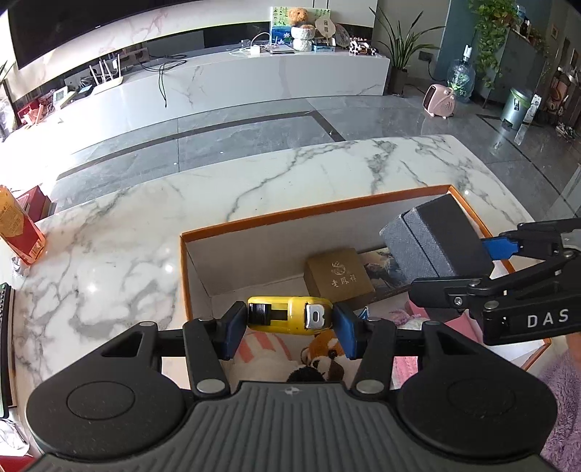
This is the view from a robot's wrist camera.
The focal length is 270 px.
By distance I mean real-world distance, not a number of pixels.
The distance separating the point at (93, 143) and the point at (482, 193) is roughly 170.0 centimetres.
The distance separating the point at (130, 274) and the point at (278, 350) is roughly 19.3 centimetres.
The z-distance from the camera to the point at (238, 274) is 25.4 centimetres.
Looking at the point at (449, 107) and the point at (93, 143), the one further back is the point at (449, 107).
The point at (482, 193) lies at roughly 40.9 centimetres from the camera.
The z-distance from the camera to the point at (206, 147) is 108.9 centimetres.
